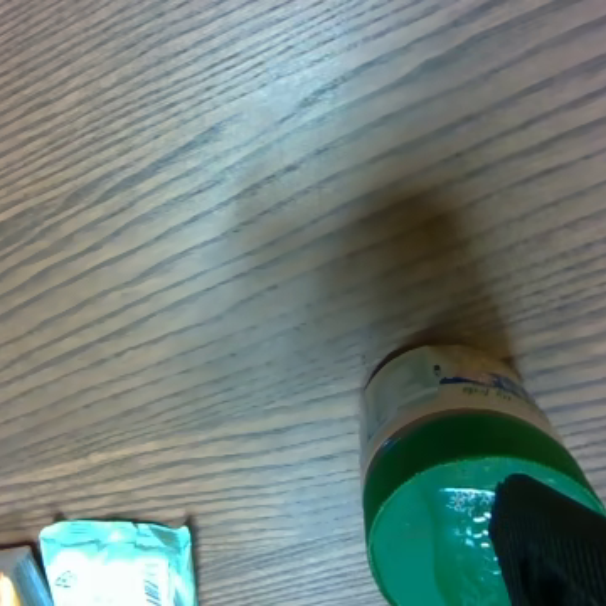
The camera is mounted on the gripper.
[request] To keep a tool well away from the teal packet seen at 116,563, on which side of the green-lidded jar should it wait, right or left in the image?
a. left b. right
[reply] b
[request] Tapping the teal packet seen at 116,563 on its left edge sends it which way, away from the centre or toward the centre of the image?
a. away from the centre b. toward the centre
[reply] b
[request] Which side of the photo is the green-lidded jar not on, left or right?
a. right b. left
[reply] b
